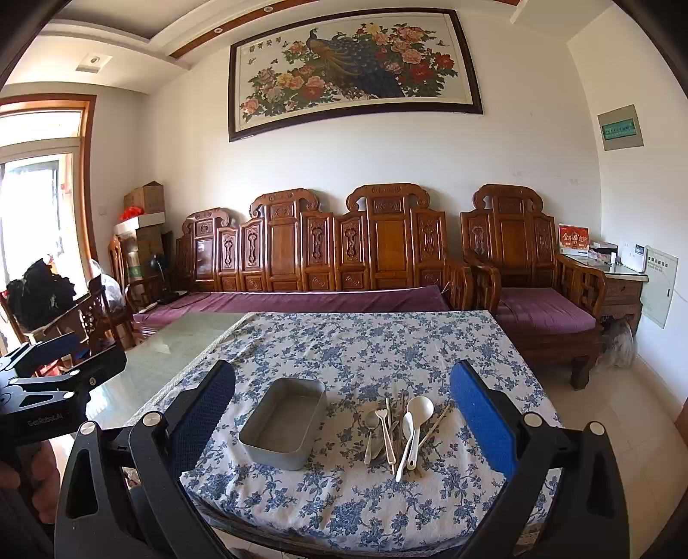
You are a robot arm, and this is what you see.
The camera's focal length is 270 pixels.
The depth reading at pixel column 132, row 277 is 167 cm.
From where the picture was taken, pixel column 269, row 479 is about 36 cm away.
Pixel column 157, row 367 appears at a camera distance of 69 cm.
